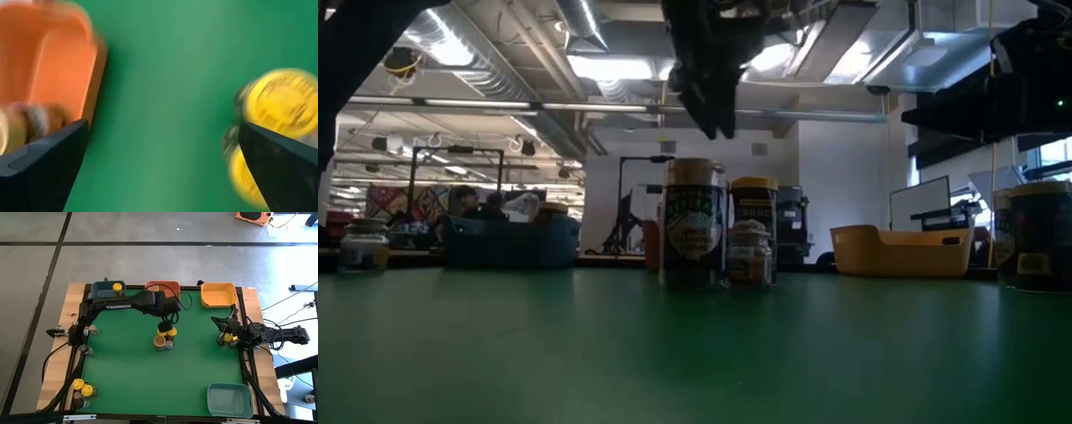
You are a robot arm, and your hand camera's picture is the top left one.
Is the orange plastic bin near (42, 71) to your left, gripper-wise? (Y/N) Y
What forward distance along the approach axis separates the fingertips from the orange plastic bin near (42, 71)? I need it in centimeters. 22.7 cm
